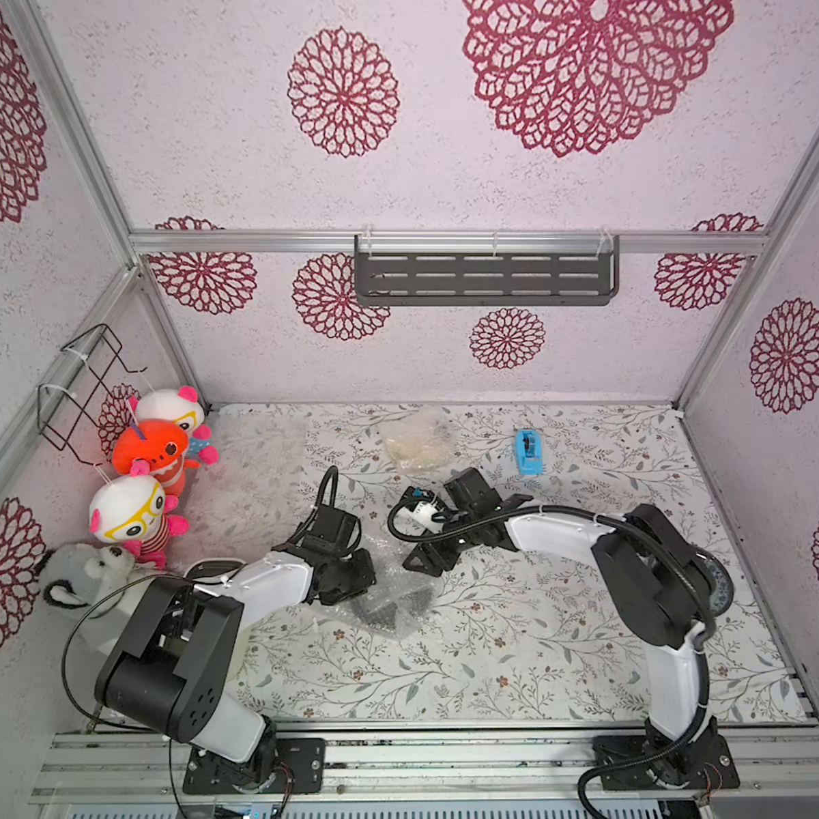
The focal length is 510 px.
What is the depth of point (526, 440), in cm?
111.8
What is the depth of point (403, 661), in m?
0.858
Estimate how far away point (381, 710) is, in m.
0.810
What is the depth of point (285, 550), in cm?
68.8
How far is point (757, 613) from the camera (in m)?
0.910
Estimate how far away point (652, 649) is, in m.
0.580
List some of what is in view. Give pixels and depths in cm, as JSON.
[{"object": "cream plate with black flowers", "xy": [416, 439], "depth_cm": 111.7}, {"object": "blue tape dispenser", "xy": [529, 445], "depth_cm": 110.7}, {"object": "white plush with blue dots", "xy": [181, 407], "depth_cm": 95.9}]
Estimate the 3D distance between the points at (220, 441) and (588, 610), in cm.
86.4
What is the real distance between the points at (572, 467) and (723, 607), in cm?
38.7
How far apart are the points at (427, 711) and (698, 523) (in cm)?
65.4
